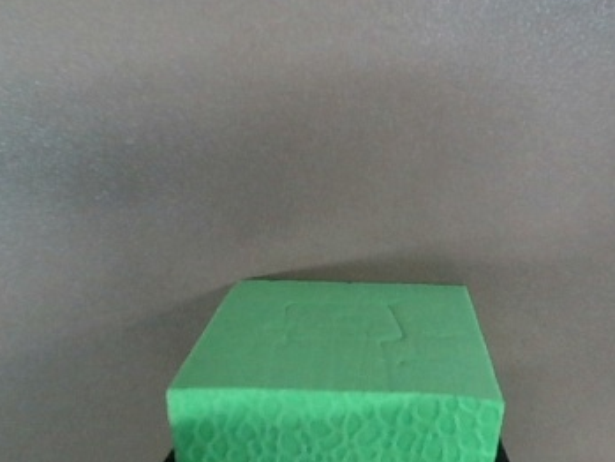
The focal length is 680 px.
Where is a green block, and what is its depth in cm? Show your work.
Pixel: (337, 408)
Opposite edges: (175, 447), (496, 447)
Size in the image = 496 - 175 = 321 px
Actual size ≈ 5.8 cm
Distance = focal length · actual size / size in the image = 680 · 5.8 / 321 = 12.3 cm
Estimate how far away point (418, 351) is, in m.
0.139
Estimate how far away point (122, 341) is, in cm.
18.2
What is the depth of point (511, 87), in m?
0.170
